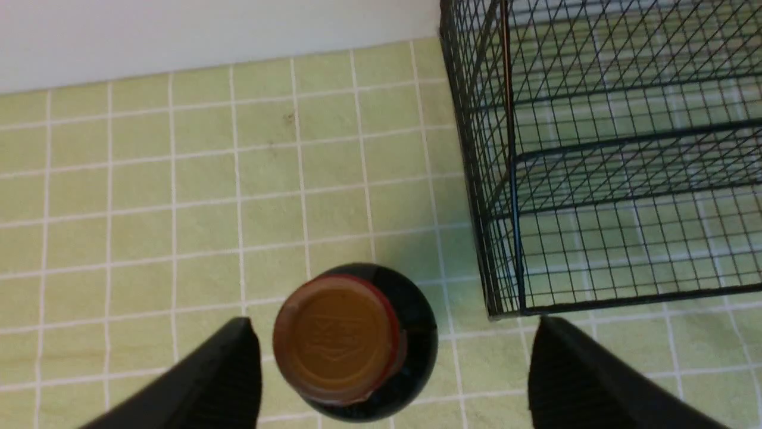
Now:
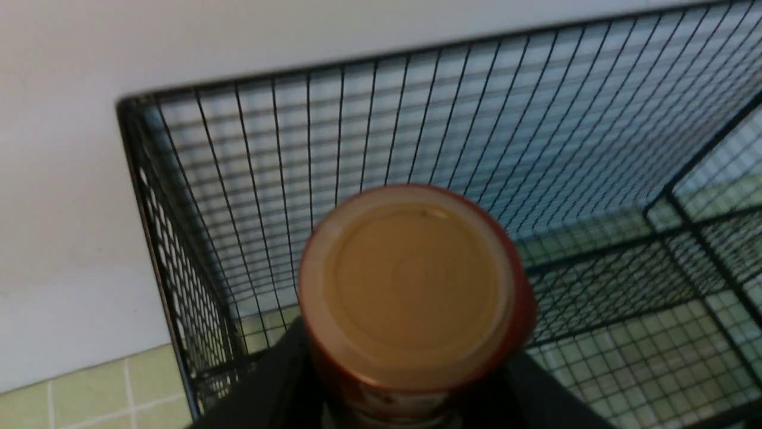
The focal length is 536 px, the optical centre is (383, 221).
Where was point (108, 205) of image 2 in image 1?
out of view
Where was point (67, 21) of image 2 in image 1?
out of view
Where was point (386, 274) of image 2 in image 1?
moved
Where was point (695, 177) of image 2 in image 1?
out of view
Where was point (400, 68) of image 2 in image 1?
out of view
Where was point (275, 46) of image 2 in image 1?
out of view
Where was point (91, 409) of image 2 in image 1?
[329, 73]
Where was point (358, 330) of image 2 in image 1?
moved
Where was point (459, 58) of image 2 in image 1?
out of view
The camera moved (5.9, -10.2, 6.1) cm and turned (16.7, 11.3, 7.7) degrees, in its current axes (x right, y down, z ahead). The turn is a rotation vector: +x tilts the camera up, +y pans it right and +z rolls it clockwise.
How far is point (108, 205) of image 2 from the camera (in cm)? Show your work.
In image 1: out of view, so can't triangulate
Estimated depth ~ 22.6 cm
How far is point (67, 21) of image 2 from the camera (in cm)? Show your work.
In image 1: out of view, so can't triangulate
Estimated depth ~ 15.2 cm
